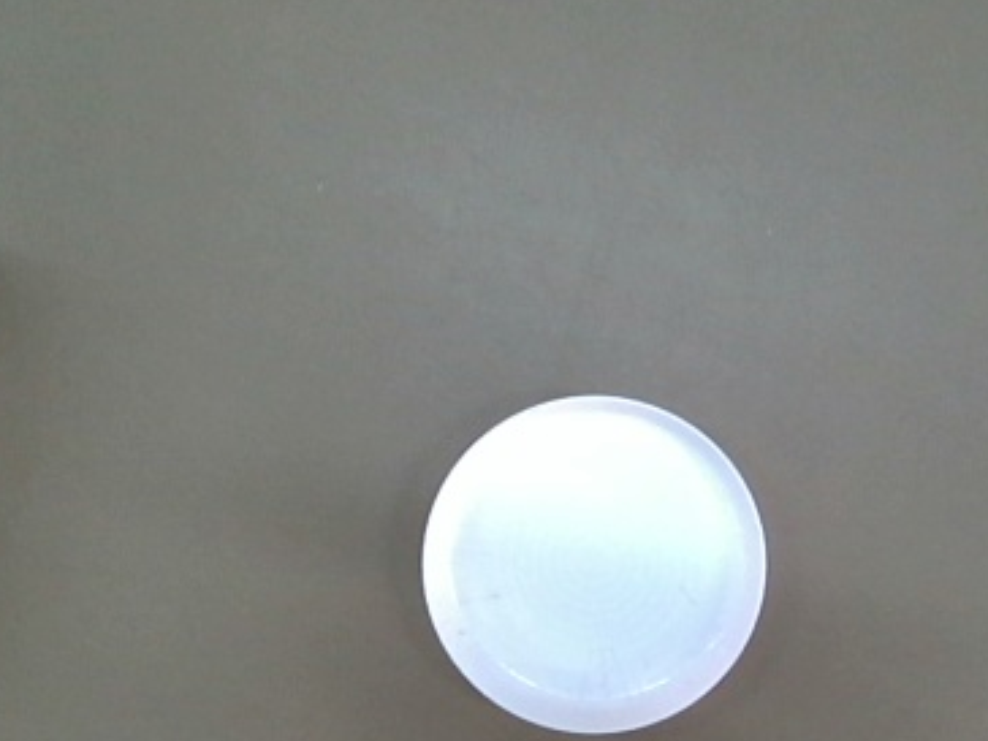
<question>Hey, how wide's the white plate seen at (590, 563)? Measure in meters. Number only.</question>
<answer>0.184</answer>
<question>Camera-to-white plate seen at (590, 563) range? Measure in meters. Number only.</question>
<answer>0.576</answer>
